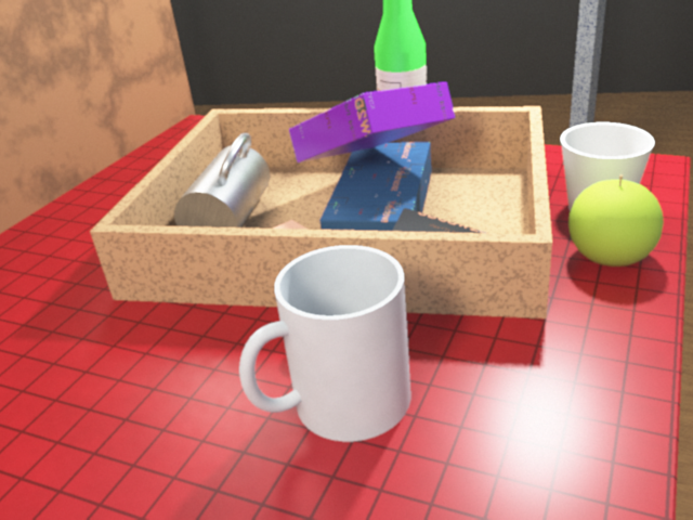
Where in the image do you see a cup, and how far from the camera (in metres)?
(603, 145), 0.723 metres

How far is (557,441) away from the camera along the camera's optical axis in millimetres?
463

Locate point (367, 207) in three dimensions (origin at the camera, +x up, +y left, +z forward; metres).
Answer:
(0.052, -0.021, 0.678)

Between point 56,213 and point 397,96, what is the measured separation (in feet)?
1.451

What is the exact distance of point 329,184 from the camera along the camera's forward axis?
2.701ft

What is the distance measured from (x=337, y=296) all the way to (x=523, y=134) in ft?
1.267

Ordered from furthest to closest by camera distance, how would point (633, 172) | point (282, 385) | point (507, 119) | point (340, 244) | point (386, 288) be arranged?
point (507, 119), point (633, 172), point (340, 244), point (282, 385), point (386, 288)

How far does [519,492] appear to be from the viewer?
43.2cm

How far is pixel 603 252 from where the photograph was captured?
60.0cm

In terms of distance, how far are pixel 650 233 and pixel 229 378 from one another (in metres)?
0.378

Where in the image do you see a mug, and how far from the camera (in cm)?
(340,351), 43.9 cm

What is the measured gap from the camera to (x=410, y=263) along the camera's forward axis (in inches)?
22.58

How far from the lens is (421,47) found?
800 millimetres

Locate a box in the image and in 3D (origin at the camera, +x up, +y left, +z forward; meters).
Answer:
(379, 187), at (0.075, -0.034, 0.711)

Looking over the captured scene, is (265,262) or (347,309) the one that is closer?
(347,309)

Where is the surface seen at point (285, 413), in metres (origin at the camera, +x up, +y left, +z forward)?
(-0.114, 0.045, 0.513)

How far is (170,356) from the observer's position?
0.583 m

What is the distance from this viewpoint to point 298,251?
0.590 meters

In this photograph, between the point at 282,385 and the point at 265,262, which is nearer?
the point at 282,385

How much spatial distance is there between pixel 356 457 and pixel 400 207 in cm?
27.8
